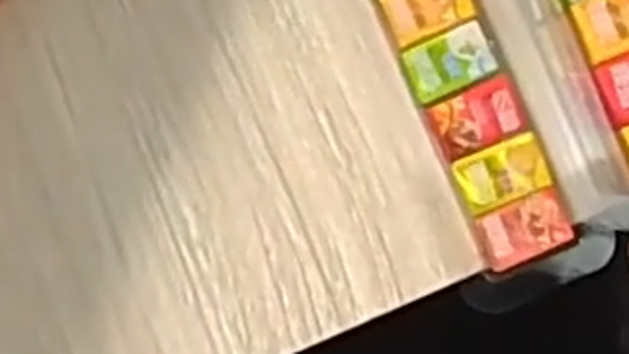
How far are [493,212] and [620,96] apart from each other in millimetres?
54

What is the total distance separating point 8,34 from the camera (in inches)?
13.35

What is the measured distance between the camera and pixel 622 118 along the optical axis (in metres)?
0.291

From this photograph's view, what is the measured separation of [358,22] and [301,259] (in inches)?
2.81

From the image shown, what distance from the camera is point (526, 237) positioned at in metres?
0.325

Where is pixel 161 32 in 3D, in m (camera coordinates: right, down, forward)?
(-0.044, -0.042, 0.339)

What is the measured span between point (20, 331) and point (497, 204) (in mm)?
142

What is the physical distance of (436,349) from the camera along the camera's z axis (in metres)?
0.575

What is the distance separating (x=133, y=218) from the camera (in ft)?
1.110

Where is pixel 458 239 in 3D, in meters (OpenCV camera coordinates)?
(0.042, 0.018, 0.334)

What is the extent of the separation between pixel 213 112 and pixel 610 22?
0.118 m

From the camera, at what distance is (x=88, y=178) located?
1.111ft

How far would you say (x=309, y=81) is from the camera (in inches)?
13.29

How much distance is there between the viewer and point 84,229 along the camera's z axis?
1.110ft

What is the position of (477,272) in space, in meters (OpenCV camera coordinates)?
(0.047, 0.028, 0.330)

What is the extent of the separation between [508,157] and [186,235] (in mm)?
96

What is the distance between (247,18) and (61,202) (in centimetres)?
7.6

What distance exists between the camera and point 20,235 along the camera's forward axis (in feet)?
1.109
